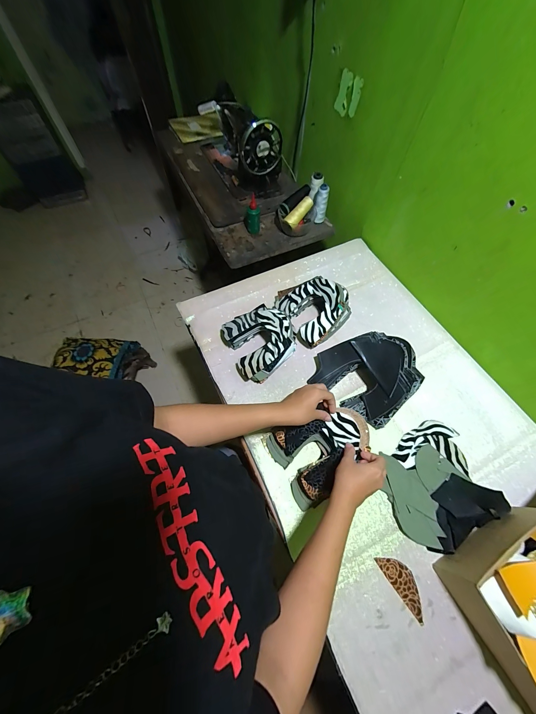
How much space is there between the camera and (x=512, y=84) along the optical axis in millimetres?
409

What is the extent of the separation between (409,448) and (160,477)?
52.8 centimetres

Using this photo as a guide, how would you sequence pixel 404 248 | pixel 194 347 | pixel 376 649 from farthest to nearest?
pixel 194 347, pixel 404 248, pixel 376 649

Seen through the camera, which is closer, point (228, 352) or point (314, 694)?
point (228, 352)

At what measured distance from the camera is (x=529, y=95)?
0.40 m

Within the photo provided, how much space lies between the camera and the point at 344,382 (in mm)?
622

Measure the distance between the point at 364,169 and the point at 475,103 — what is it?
0.33 metres

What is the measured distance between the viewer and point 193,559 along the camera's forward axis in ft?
0.61

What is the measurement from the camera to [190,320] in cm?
68.7

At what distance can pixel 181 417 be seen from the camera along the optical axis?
1.293 ft

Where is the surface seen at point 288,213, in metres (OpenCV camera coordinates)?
(0.066, -0.453, 0.820)

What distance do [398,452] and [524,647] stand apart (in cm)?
28.1

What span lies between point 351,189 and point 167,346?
3.806 feet

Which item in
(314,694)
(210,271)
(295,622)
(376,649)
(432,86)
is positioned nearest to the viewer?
(295,622)

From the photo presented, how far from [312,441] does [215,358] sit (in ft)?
0.97

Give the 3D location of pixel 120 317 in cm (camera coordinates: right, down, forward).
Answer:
(-86.5, -23.1, 152.4)

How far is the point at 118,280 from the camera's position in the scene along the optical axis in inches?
64.50

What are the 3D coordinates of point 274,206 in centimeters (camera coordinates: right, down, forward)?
(2.3, -51.4, 88.8)

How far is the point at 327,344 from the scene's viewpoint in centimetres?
67.5

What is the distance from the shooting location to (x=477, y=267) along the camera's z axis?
56.6 cm

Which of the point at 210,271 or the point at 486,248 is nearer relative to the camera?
the point at 486,248

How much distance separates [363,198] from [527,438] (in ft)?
2.47

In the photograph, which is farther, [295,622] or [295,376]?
[295,376]
